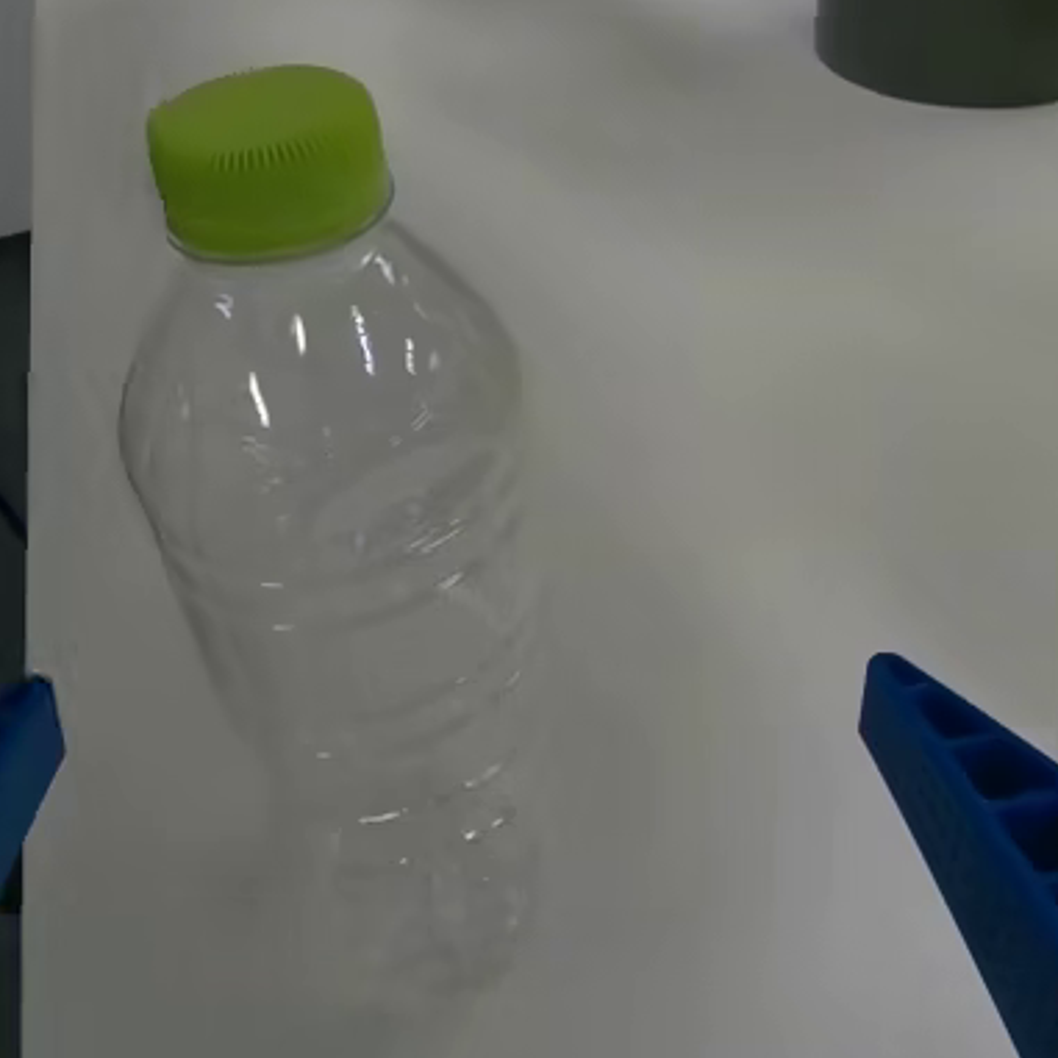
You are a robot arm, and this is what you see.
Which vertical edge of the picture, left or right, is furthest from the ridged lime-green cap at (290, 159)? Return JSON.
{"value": "right"}
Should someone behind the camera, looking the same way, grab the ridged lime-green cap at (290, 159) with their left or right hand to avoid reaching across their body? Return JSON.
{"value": "left"}
